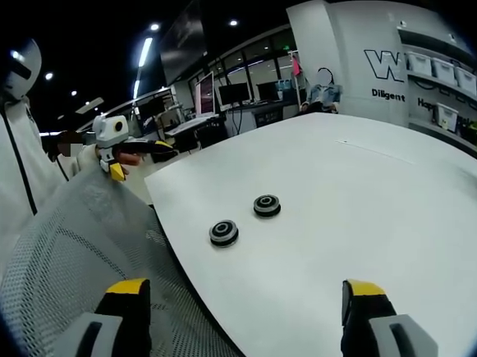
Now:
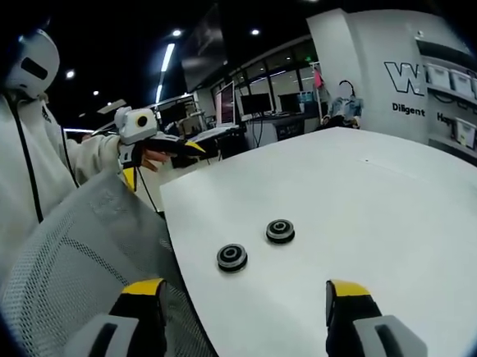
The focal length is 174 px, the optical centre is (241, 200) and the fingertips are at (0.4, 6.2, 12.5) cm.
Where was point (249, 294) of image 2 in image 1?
[244, 266]
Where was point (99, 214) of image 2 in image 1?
[91, 205]
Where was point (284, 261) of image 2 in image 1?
[273, 234]
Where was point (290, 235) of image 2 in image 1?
[276, 209]
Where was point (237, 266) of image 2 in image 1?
[229, 239]
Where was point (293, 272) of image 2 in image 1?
[283, 242]
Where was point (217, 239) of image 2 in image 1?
[206, 219]
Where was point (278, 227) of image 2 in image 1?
[265, 202]
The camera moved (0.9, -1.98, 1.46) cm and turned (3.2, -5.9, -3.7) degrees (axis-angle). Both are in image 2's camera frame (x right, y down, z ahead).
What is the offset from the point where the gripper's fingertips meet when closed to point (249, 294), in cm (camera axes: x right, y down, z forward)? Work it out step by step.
Same point in image 1: (244, 266)
Lens distortion: too large to triangulate
Depth: about 18.9 cm
Right of the camera: about 1.1 cm
Down from the camera: about 11.4 cm
From the fingertips = (right, down, depth) - fingertips = (1.1, 11.4, 18.9) - (0.4, 6.2, 12.5) = (0.7, 5.2, 6.4) cm
Would closing now pinch that exact spot? no
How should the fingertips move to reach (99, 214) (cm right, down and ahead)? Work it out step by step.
Same point in image 1: (91, 205)
Lens distortion: too large to triangulate
Depth: about 21.7 cm
Right of the camera: about -23.5 cm
Down from the camera: about 2.4 cm
From the fingertips = (right, down, depth) - fingertips = (-23.5, 2.4, 21.7) - (0.4, 6.2, 12.5) = (-23.9, -3.8, 9.2) cm
Would closing now pinch that exact spot? no
